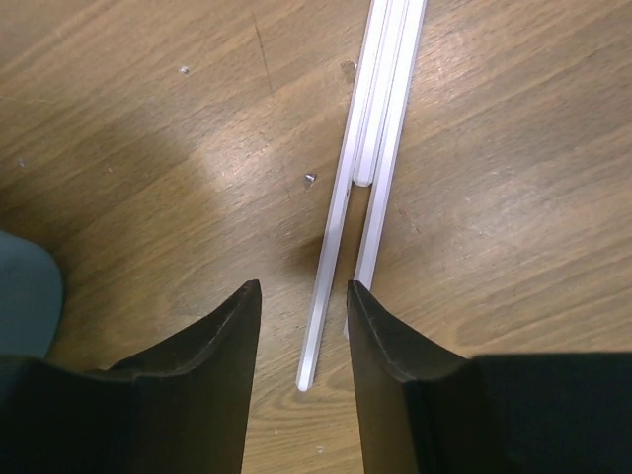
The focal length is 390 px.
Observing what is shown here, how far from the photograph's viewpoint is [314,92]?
154 millimetres

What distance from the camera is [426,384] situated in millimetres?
43

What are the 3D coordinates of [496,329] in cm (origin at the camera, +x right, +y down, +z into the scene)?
(8.0, 4.0, 17.3)

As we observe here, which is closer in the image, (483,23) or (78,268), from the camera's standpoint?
(483,23)

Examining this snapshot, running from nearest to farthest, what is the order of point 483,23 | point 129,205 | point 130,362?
point 130,362 < point 483,23 < point 129,205

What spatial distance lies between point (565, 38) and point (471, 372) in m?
0.156

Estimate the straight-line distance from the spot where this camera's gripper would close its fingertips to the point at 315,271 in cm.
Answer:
2.7

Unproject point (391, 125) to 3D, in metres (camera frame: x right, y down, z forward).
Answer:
(0.029, -0.045, 0.153)

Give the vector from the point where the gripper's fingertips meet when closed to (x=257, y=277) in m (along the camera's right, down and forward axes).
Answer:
(-0.022, -0.002, 0.030)

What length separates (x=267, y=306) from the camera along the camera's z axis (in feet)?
0.597

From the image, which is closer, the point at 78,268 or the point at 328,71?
the point at 328,71

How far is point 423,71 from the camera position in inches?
5.83

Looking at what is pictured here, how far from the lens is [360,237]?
169mm

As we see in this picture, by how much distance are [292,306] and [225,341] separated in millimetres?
91

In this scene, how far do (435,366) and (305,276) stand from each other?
11.1 centimetres

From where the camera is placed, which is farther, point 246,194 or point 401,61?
point 246,194

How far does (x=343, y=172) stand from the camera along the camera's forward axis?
0.159 m

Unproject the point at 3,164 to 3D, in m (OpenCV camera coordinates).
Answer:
(-0.146, -0.034, 0.177)

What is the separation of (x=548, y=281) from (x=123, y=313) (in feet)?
0.650

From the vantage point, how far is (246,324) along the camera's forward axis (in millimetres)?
115

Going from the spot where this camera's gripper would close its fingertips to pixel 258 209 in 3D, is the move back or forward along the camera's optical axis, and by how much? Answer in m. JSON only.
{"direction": "forward", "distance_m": 0.021}

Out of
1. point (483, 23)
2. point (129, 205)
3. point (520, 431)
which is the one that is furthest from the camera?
point (129, 205)

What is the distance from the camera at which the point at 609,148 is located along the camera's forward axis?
5.82 inches

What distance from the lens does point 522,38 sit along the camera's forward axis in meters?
0.141

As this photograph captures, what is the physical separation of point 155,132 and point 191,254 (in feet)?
0.182

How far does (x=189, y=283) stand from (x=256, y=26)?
4.55 inches

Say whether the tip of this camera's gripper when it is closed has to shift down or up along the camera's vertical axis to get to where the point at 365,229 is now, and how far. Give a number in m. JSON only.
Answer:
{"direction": "up", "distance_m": 0.024}
